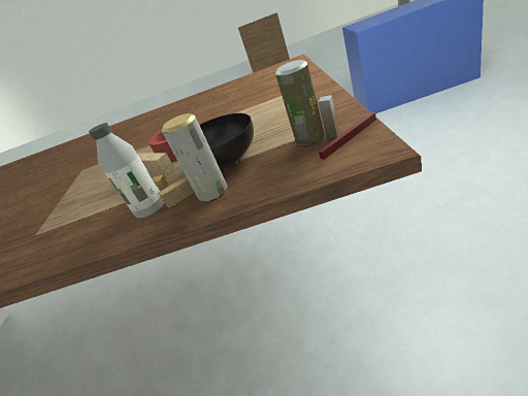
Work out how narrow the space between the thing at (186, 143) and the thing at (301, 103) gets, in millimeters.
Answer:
146
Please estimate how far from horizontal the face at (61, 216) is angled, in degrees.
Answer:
0
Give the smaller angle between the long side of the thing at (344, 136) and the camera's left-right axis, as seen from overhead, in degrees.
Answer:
39
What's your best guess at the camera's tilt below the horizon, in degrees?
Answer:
33
